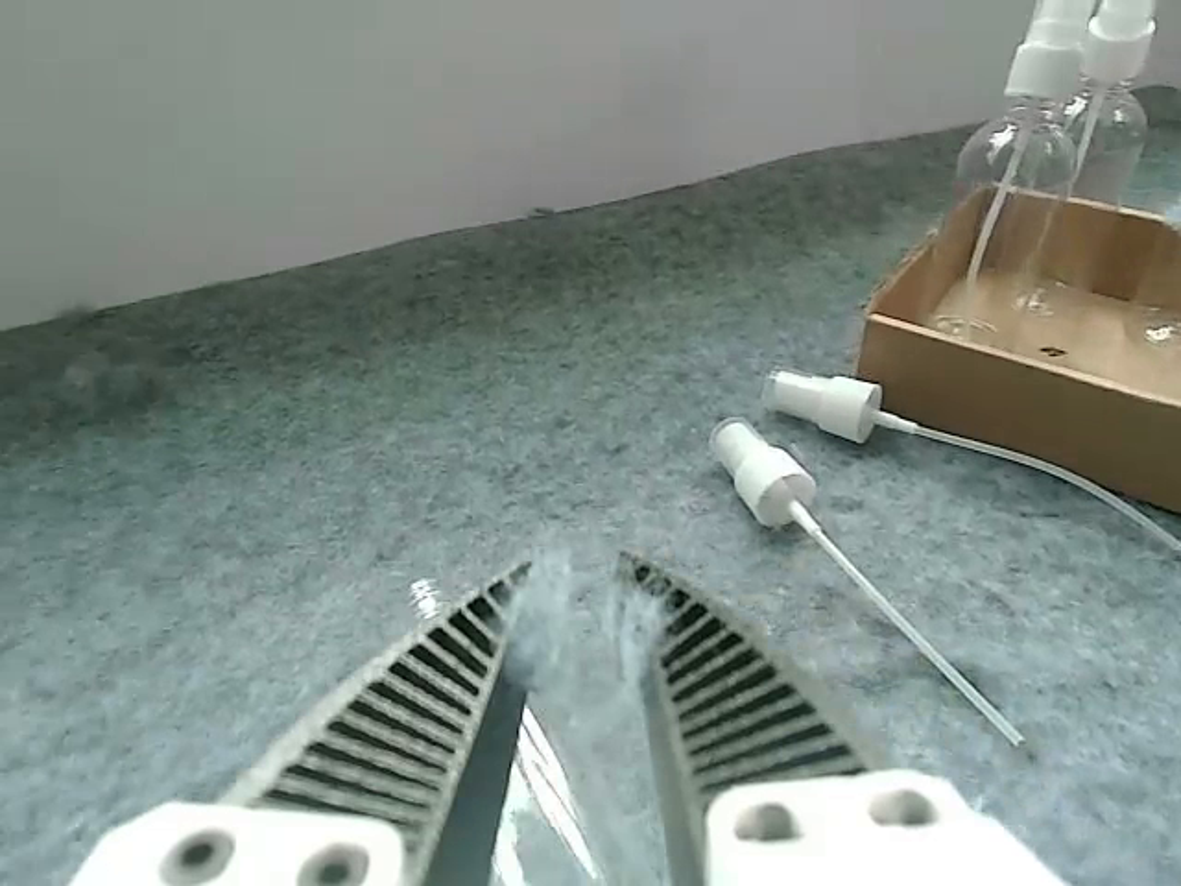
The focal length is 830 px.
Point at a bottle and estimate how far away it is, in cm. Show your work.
Location: (1023, 152)
Edges: (958, 157), (1073, 178)
Apparent size = sqrt((1073 - 958)^2 + (178 - 157)^2) = 117 px
Actual size: about 4.3 cm
Distance = focal length * actual size / apparent size = 830 * 4.3 / 117 = 30.5 cm
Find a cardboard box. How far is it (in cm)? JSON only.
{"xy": [1080, 395], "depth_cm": 28.2}
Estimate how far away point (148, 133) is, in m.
0.386
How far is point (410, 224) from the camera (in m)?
0.462
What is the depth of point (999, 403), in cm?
30.1
